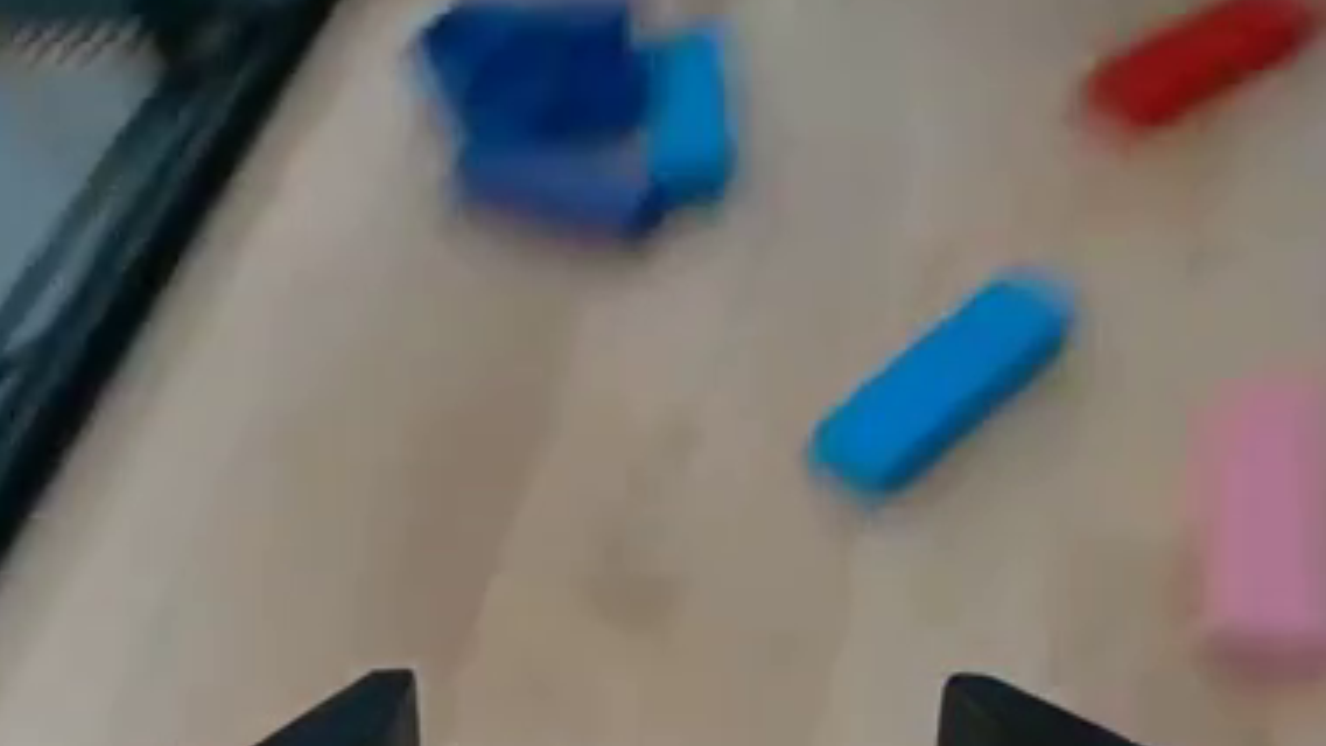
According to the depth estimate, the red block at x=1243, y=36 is 0.351 meters from the camera.
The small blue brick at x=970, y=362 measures 0.027 meters across.
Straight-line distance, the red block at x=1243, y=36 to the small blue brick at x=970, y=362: 0.161 meters.
